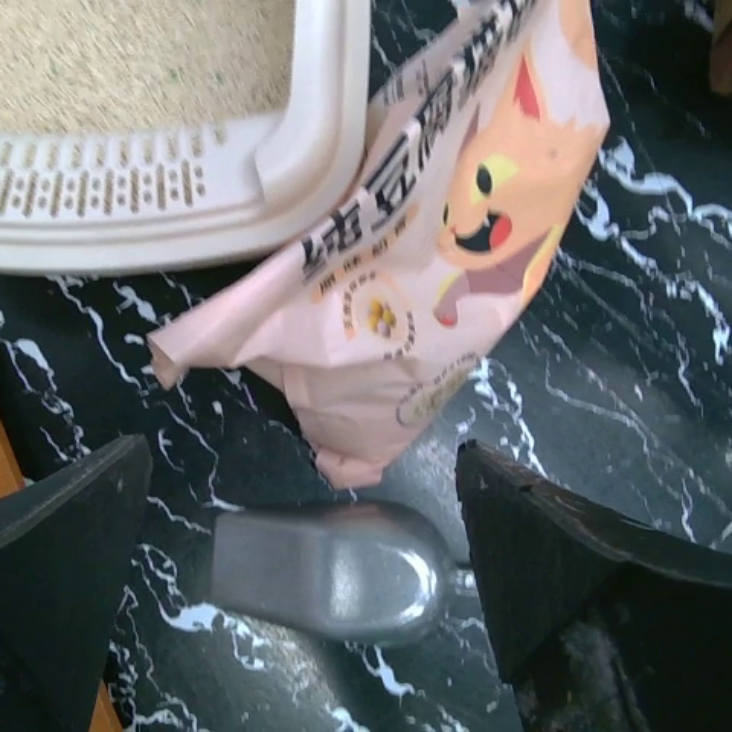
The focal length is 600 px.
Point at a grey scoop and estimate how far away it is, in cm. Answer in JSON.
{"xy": [337, 571], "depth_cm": 30.8}
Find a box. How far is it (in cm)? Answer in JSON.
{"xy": [319, 139], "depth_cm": 28.4}
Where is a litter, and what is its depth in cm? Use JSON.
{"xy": [107, 61], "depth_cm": 38.8}
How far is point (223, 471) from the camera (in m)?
0.356
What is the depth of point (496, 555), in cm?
11.6
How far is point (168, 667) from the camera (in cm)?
33.8
